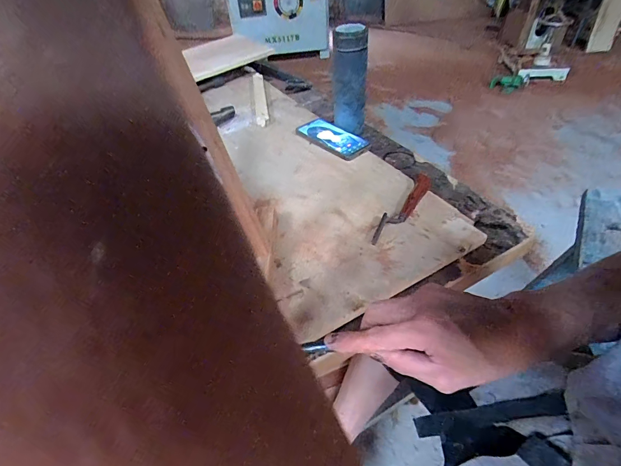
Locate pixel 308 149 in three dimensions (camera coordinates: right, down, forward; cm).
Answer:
(-0.4, -17.6, 71.8)

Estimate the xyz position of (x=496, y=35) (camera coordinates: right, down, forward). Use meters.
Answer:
(1.259, -1.338, 2.313)

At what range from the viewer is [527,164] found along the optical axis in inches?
64.05

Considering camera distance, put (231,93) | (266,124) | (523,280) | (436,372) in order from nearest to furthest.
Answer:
(436,372) → (266,124) → (231,93) → (523,280)

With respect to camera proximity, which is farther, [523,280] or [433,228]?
[523,280]

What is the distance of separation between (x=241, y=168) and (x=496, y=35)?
7.948 feet

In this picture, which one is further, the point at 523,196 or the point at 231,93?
the point at 523,196

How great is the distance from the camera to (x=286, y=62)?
2.624 metres

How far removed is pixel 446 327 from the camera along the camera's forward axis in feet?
0.874

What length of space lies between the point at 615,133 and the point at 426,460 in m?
1.834

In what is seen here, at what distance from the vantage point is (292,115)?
0.823 metres

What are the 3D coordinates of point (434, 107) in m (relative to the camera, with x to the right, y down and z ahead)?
(0.813, -0.825, 2.237)

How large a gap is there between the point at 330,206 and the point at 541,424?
1.318 feet

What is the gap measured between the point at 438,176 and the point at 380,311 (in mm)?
425

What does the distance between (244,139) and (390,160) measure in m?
0.320

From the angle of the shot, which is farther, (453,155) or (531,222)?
(453,155)

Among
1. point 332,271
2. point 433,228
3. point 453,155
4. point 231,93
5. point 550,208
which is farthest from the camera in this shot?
point 453,155

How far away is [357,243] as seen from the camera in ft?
1.678

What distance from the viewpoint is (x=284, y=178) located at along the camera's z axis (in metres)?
0.644

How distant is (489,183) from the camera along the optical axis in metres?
1.705

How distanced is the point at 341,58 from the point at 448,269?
448mm

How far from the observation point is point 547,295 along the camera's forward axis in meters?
0.296

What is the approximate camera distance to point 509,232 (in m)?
0.535
